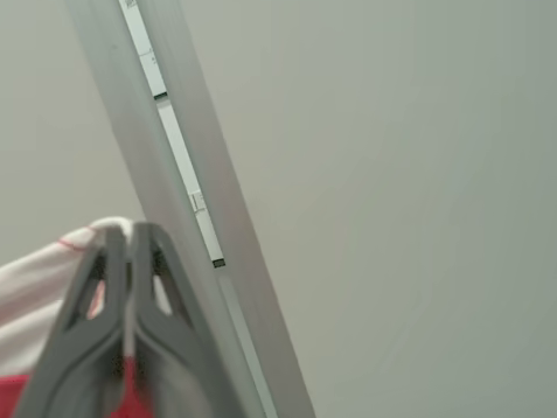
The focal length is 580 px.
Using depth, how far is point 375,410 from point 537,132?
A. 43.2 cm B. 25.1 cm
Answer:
B
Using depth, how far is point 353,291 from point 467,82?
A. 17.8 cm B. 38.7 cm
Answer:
A
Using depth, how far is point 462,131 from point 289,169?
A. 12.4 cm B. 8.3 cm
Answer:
A
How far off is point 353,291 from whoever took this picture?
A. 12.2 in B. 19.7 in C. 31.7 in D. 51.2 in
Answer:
B
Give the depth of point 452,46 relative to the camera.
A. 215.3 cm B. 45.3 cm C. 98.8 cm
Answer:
B
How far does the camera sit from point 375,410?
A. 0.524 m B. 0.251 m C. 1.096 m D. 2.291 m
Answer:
A
